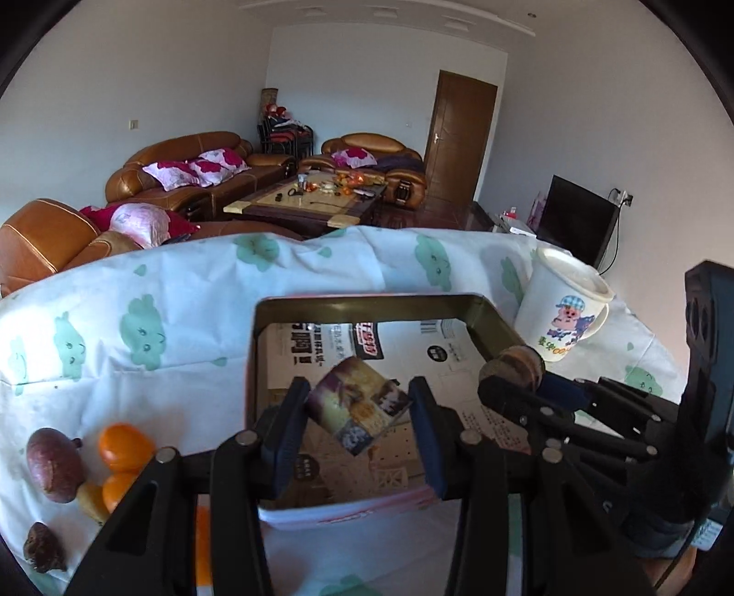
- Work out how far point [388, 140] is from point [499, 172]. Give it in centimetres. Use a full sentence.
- The distance from point [388, 140] to point [499, 172] is 158.6 cm.
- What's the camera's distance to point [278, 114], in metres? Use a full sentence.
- The depth of point [278, 114] is 3.195 m.
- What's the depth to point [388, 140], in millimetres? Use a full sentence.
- The z-distance from the camera to point [388, 140] is 3322 mm.
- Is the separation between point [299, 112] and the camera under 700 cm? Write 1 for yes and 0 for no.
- 1
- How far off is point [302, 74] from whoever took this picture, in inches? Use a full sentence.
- Point [302, 74] sits 119.0 in from the camera.
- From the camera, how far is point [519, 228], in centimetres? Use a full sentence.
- Measured from the camera, point [519, 228] is 178.9 cm away.
